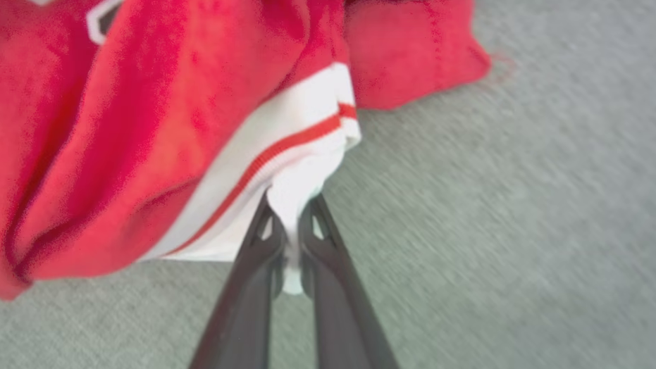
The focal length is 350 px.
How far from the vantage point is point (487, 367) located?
0.128m

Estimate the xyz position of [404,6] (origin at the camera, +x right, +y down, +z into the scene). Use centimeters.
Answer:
(2.3, -5.4, 10.5)

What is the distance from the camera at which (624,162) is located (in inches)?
5.07

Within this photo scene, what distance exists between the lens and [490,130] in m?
0.122

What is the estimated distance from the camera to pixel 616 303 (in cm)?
13.2

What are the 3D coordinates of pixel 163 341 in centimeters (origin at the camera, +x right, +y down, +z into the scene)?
(-5.9, 5.7, 11.8)

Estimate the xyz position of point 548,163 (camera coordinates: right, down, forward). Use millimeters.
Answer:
(75, -7, 125)

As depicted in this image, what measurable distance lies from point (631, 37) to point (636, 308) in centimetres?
9.8

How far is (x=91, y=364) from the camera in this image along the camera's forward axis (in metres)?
0.118

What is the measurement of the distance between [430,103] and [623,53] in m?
0.073

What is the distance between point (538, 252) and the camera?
0.127 metres

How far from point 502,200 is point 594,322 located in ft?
0.190

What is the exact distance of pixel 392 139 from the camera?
118 millimetres

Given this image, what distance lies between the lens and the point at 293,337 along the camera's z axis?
121mm

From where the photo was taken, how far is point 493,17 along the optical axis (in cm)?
12.0

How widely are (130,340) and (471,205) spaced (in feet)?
0.426

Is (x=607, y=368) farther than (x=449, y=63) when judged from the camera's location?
Yes

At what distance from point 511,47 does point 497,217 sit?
0.190 feet
